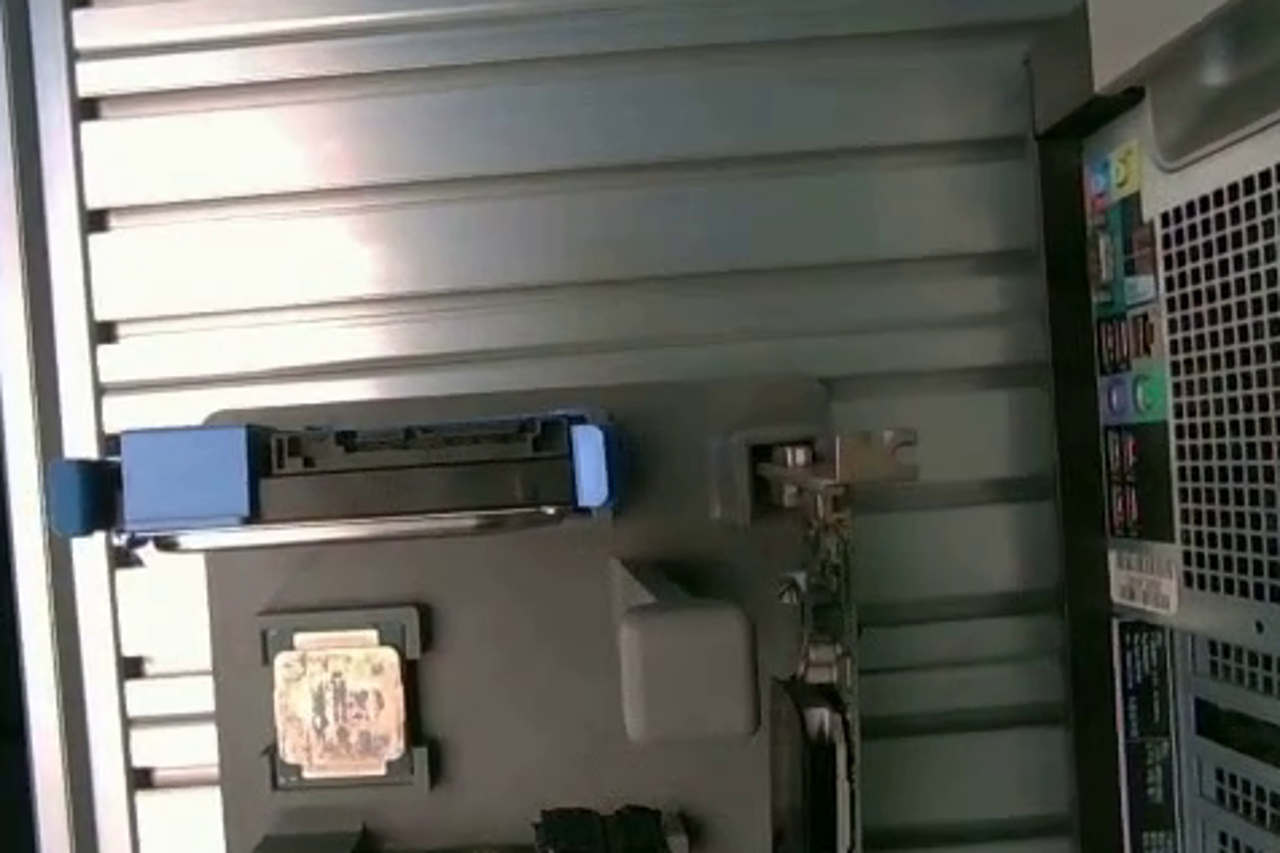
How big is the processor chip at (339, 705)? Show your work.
Actual size ≈ 4.8 cm
Endpoints: (336, 633), (343, 775)
Size in pixels = √((343 - 336)² + (775 - 633)²) = 142 px
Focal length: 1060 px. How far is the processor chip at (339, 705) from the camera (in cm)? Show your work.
Distance = focal length × actual size / size in pixels = 1060 × 4.8 / 142 = 35.8 cm
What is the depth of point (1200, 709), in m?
0.336
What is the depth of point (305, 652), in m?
0.352
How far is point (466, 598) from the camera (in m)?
0.364
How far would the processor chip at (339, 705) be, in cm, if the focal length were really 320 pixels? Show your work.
Distance = focal length × actual size / size in pixels = 320 × 4.8 / 142 = 10.8 cm
